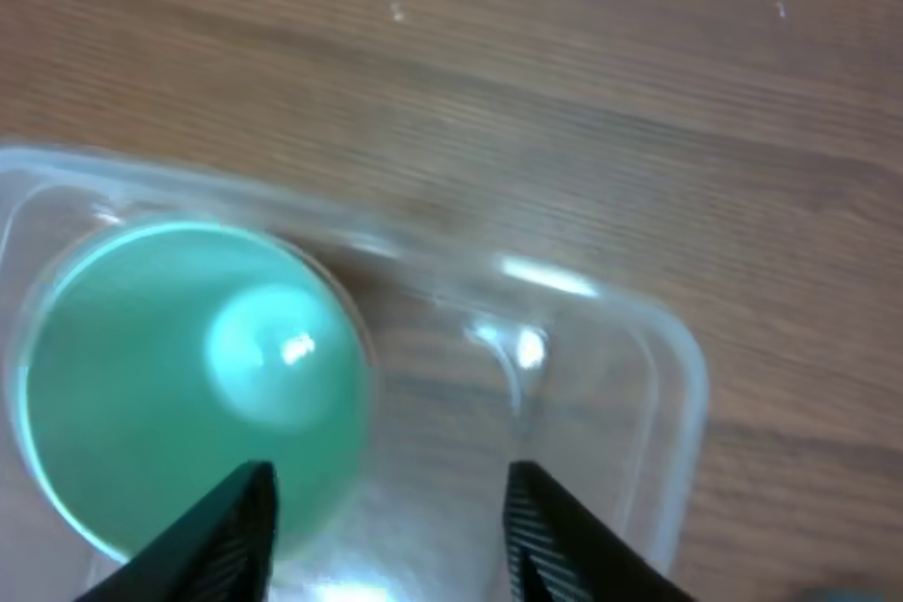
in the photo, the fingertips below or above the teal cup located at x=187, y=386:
below
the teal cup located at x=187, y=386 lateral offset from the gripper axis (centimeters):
left: 5.2
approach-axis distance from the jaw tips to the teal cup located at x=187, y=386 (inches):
2.1
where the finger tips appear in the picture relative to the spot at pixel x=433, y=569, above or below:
above
